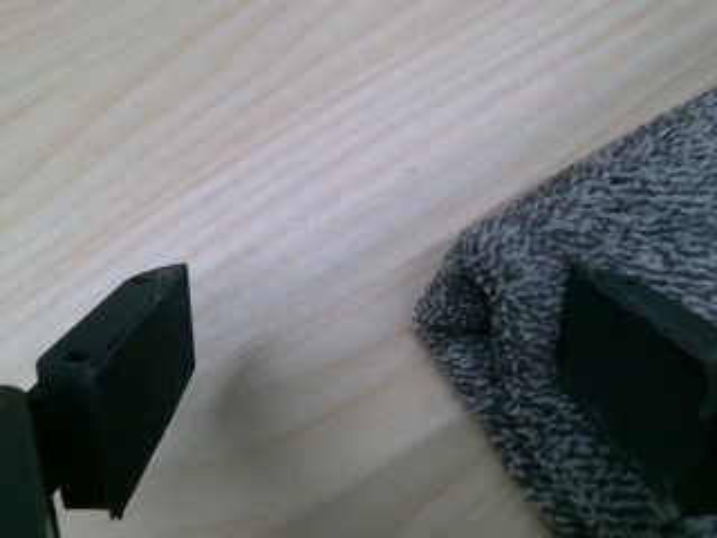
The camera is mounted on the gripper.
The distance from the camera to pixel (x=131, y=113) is 141 mm.
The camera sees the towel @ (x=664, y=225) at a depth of 102 mm.
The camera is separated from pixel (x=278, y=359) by 114 mm.
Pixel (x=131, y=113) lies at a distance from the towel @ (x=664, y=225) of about 141 mm.
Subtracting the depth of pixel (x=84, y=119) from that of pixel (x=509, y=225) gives -45 mm.
